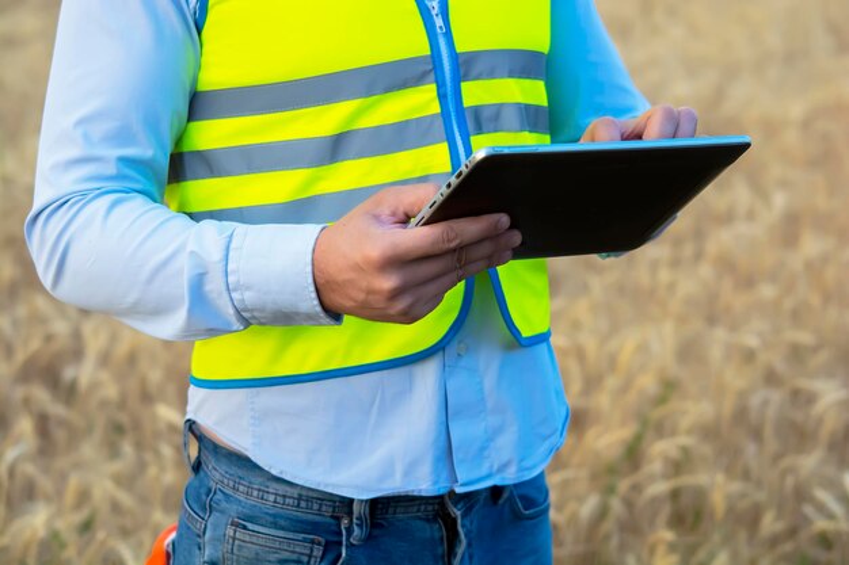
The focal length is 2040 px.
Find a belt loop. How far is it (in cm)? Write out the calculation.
Location: (186, 450)
Opposite edges: (189, 420), (193, 474)
Span in pixels = √((193 - 189)² + (474 - 420)²) = 54 px
Actual span ≈ 5.1 cm
Distance = focal length × actual span / span in pixels = 2040 × 5.1 / 54 = 192.7 cm
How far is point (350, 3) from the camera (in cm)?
177.8
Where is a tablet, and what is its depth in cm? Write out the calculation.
Location: (585, 190)
Opposite edges: (411, 222), (750, 144)
Span in pixels = √((750 - 411)² + (222 - 144)²) = 348 px
Actual span ≈ 28.8 cm
Distance = focal length × actual span / span in pixels = 2040 × 28.8 / 348 = 168.8 cm
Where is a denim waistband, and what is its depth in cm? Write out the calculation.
Location: (308, 497)
Opposite edges: (194, 465), (498, 495)
Span in pixels = √((498 - 194)² + (495 - 465)²) = 305 px
Actual span ≈ 27.2 cm
Distance = focal length × actual span / span in pixels = 2040 × 27.2 / 305 = 181.9 cm
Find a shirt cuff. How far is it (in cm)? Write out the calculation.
Location: (275, 275)
Opposite edges: (250, 225), (301, 324)
Span in pixels = √((301 - 250)² + (324 - 225)²) = 111 px
Actual span ≈ 9.1 cm
Distance = focal length × actual span / span in pixels = 2040 × 9.1 / 111 = 167.2 cm
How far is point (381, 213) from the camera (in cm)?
163.6
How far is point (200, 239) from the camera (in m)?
1.67
